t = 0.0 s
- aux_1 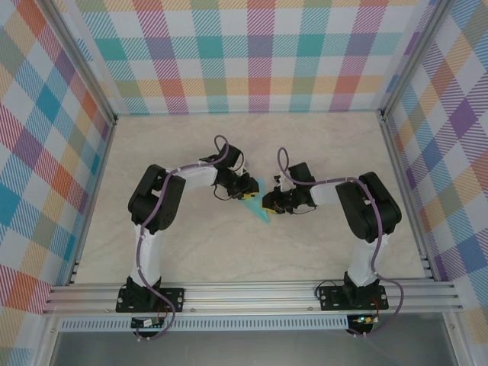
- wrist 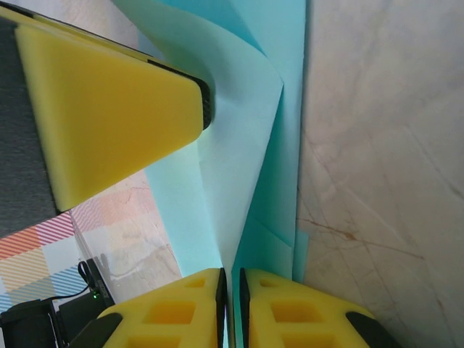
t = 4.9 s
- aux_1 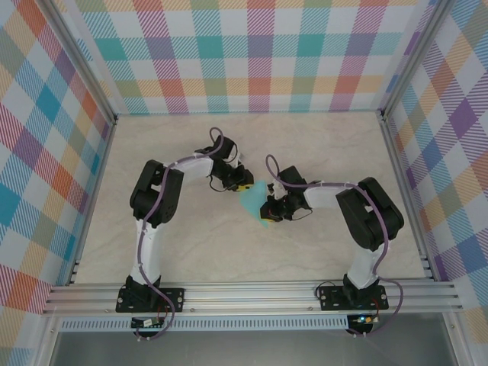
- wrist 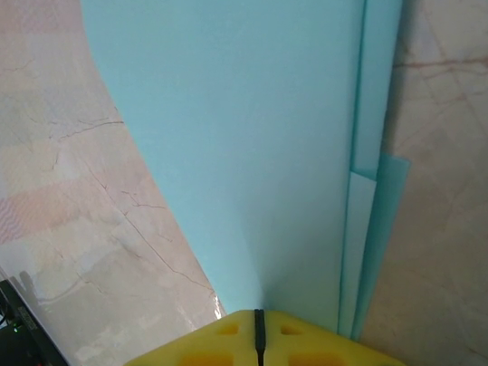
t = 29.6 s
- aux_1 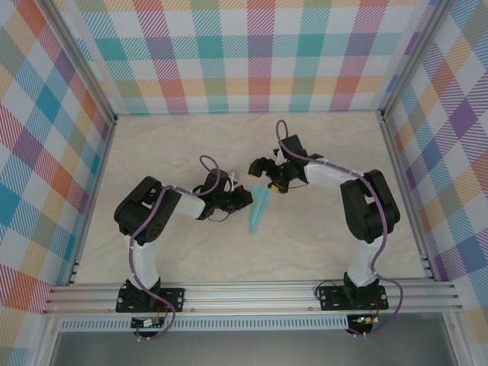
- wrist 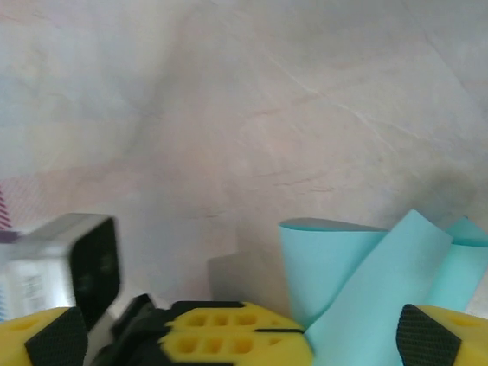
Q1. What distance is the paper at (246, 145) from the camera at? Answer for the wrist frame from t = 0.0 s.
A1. Looking through the camera, the paper at (246, 145) is about 8.2 centimeters away.

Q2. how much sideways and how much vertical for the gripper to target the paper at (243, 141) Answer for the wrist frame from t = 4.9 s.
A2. For a straight-on approach to the paper at (243, 141), shift the end effector 0.4 centimeters left and 4.9 centimeters up.

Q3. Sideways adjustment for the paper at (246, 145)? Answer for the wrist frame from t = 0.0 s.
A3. Lining my fingers up with the paper at (246, 145) takes a sideways move of 0.4 centimeters right.

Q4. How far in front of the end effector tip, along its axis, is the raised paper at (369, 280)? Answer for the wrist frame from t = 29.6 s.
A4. Moving straight along its axis, the tool tip reaches the level of the raised paper at (369, 280) after 3.4 centimeters.

